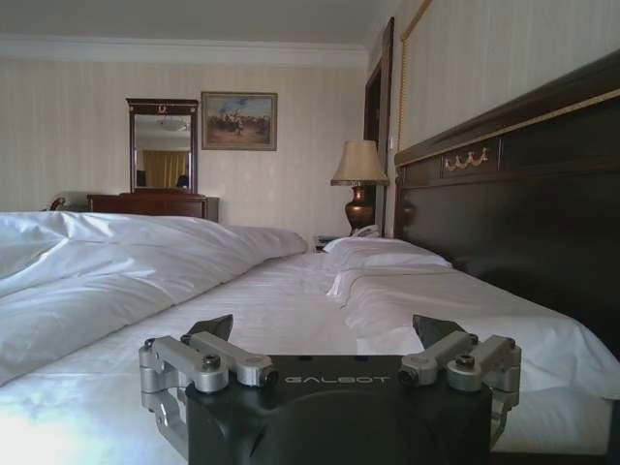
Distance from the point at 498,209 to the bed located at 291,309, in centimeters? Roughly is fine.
around 69cm
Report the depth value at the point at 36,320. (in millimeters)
around 715mm
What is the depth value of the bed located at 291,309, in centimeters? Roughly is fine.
around 111cm
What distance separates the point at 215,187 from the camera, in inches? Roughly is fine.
around 159in
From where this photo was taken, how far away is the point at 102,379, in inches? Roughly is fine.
around 26in
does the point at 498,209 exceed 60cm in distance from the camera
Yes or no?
yes
